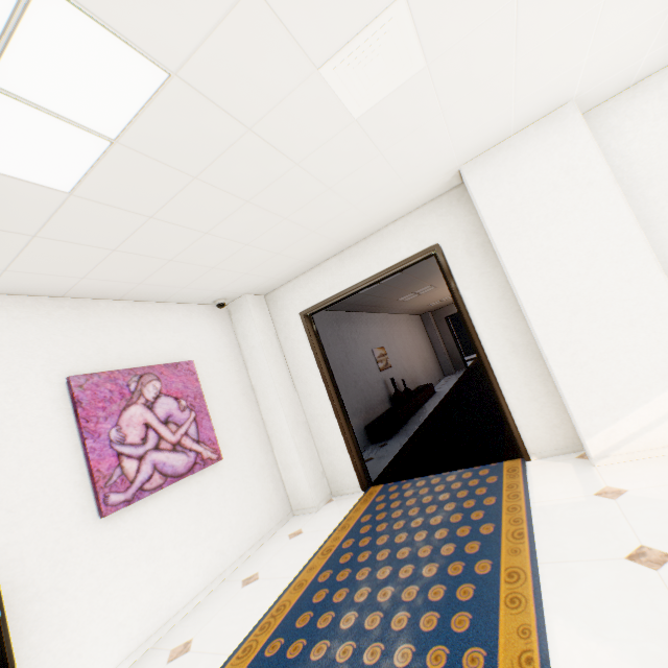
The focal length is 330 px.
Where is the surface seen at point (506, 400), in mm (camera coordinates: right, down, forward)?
(1836, 705, 3551)

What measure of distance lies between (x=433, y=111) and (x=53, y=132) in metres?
2.28

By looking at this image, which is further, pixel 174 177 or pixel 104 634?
pixel 104 634

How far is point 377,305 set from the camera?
909 cm

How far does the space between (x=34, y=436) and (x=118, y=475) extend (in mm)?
679

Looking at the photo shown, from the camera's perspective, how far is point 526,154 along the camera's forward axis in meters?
3.04

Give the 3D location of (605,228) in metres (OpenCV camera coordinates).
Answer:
(2.28, -0.89, 2.80)

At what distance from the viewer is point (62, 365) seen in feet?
9.32

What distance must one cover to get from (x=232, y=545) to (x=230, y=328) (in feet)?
8.61

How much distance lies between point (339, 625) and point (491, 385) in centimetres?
264

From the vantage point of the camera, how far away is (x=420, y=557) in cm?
249

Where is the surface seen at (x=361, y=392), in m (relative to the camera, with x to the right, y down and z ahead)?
(0.61, 1.31, 7.42)

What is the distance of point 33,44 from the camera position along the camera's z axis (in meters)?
1.25

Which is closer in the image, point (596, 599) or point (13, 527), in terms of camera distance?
point (596, 599)

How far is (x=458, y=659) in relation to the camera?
160cm

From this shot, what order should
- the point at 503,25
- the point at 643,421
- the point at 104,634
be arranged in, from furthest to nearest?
1. the point at 643,421
2. the point at 104,634
3. the point at 503,25

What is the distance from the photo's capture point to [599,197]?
111 inches

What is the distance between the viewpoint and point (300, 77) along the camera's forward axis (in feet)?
5.80

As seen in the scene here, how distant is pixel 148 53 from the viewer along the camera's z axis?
1.41 m

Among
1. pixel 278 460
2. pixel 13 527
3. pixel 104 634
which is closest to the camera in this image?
pixel 13 527

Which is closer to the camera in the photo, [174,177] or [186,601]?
[174,177]

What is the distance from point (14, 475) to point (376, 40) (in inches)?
141

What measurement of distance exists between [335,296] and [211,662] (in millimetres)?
3551
